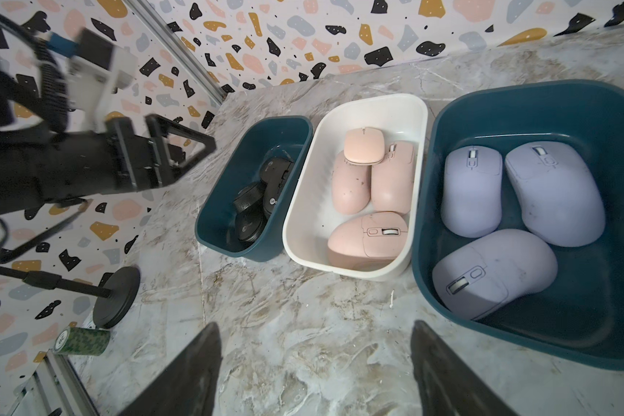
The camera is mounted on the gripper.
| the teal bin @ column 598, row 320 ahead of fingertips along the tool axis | 8 cm |
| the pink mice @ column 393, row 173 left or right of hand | right |
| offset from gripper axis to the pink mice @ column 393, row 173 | right by 10 cm, down by 3 cm |
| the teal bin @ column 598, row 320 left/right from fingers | right by 23 cm |
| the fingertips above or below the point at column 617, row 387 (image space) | above |
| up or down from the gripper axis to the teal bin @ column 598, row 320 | down |
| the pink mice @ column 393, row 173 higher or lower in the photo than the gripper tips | higher |
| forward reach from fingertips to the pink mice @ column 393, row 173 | 24 cm |
